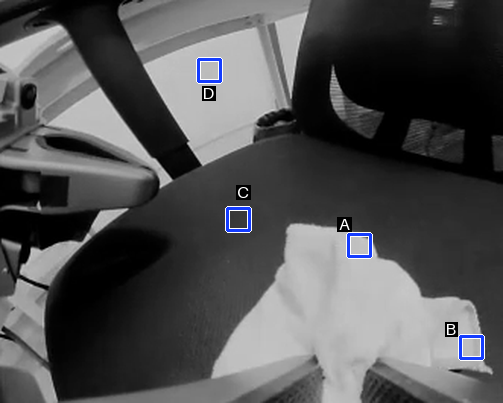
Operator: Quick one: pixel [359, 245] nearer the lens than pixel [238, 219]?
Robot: yes
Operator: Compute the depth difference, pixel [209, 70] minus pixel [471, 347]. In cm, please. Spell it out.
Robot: one hundred twenty-eight centimetres
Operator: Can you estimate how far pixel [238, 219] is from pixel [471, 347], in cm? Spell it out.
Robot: twenty-two centimetres
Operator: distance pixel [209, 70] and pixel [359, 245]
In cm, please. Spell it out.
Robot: one hundred fifty centimetres
